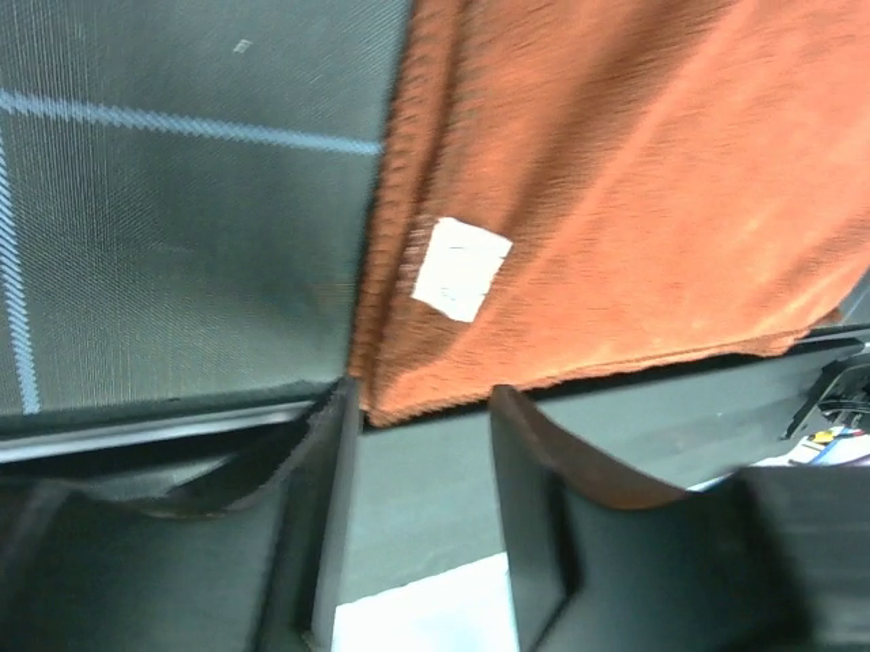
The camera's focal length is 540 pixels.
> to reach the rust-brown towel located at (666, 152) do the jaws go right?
Yes
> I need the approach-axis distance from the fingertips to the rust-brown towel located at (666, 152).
Roughly 71 millimeters
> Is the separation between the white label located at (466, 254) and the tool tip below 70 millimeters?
Yes
